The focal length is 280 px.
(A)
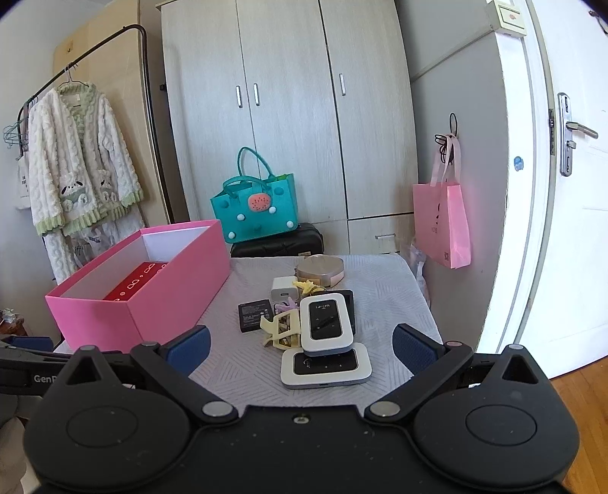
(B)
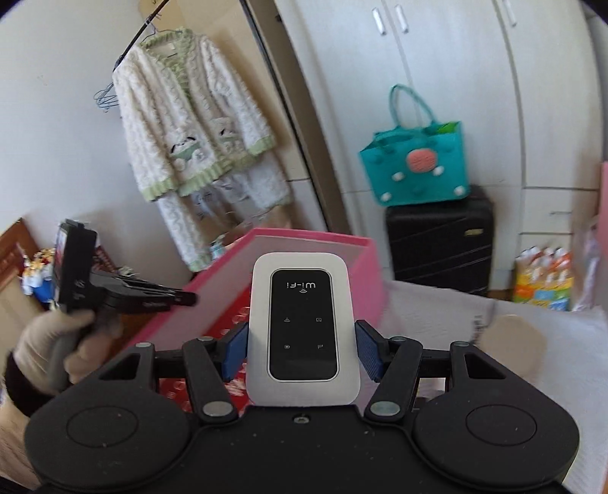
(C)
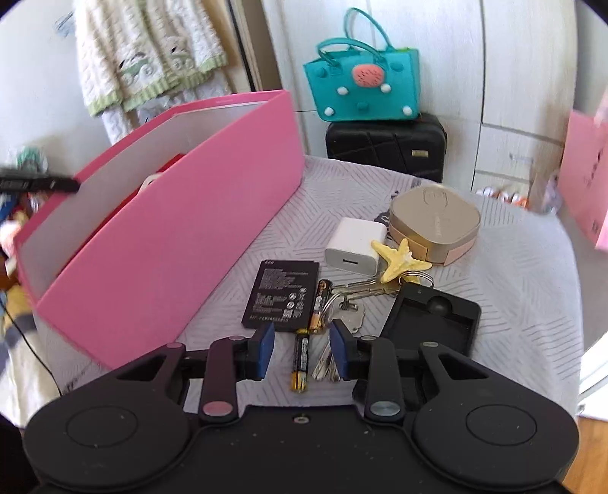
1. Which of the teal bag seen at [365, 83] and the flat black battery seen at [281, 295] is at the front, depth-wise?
the flat black battery
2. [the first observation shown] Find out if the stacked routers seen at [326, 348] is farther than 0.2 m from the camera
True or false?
True.
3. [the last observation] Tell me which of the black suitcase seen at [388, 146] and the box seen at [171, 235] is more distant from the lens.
The black suitcase sits farther back.
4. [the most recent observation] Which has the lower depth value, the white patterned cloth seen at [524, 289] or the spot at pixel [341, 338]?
The spot at pixel [341, 338] is closest.
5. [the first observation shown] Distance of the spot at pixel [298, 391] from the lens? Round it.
The spot at pixel [298, 391] sits about 0.27 m away.
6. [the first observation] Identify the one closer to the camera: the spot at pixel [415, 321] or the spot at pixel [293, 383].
It looks like the spot at pixel [293, 383] is nearer.
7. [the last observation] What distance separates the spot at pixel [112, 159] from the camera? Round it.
Close to 0.28 m.
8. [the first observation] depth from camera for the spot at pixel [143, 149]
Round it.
Somewhere near 1.16 m.
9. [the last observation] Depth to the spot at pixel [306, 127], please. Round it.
I'd estimate 1.01 m.
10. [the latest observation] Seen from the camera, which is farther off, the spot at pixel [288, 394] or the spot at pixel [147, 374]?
My answer is the spot at pixel [288, 394].
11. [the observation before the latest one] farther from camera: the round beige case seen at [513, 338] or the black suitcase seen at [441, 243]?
The more distant is the black suitcase.
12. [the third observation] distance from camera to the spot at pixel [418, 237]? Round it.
Roughly 0.21 m from the viewpoint.
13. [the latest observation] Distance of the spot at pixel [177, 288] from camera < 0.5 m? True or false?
True.
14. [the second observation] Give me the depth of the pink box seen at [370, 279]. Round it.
Depth: 0.31 m.
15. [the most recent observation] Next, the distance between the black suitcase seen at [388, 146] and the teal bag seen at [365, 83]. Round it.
0.19 m
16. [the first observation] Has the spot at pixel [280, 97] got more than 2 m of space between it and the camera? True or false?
False.
